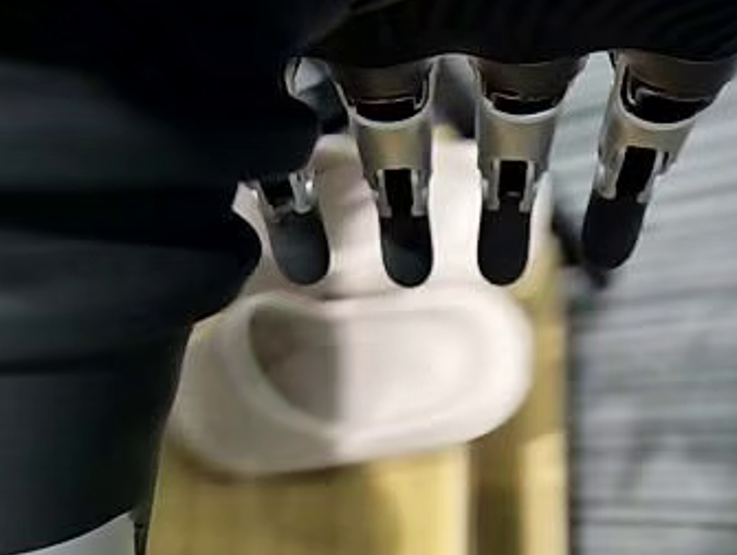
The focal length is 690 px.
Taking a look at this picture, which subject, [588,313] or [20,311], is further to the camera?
[588,313]

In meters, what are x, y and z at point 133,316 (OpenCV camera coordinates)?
(-0.020, 0.004, 0.065)

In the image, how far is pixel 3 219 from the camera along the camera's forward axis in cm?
5.8

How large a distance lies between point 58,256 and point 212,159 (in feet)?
0.047

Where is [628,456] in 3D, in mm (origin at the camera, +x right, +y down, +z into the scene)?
(233, 160, 586)

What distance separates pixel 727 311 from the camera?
58.4cm

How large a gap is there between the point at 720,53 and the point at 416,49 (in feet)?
0.130

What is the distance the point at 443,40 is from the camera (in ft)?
0.294

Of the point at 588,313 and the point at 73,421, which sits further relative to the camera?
the point at 588,313

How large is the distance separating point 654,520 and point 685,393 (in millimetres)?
117

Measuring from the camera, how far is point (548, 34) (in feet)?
0.283

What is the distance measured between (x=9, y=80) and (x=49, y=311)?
0.018m

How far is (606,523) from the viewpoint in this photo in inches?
22.66

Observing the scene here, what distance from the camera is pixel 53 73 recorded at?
5.5 cm

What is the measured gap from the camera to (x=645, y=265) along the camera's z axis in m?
0.643

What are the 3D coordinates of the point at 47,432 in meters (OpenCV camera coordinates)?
(-0.028, 0.014, 0.066)

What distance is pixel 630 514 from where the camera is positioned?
0.567 m

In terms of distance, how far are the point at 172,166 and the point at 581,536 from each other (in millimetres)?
610

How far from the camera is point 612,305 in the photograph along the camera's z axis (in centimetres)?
64.7
